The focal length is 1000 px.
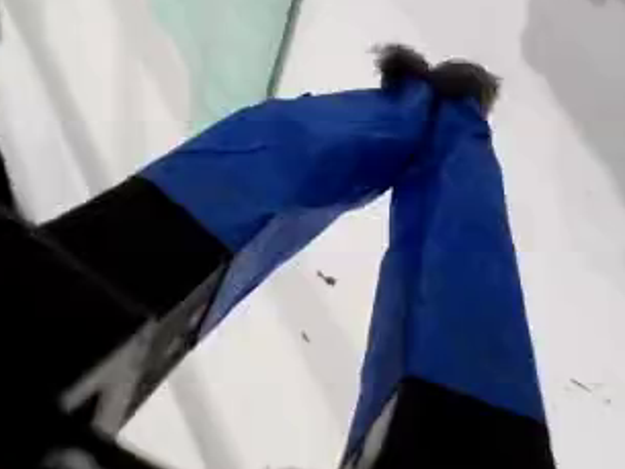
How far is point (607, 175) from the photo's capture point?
0.518 feet

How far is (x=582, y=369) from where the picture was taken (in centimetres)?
18.0

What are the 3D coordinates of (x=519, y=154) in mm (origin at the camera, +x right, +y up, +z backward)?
(37, 14, -178)

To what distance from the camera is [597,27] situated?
0.490 ft

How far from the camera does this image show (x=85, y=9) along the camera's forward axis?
17.32 inches

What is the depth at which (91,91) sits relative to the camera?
18.60 inches

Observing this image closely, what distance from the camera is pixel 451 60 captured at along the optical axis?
18.8 cm

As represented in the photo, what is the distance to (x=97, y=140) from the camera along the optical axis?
0.493 metres

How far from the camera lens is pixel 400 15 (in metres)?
0.199

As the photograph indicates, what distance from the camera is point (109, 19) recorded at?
1.344 feet
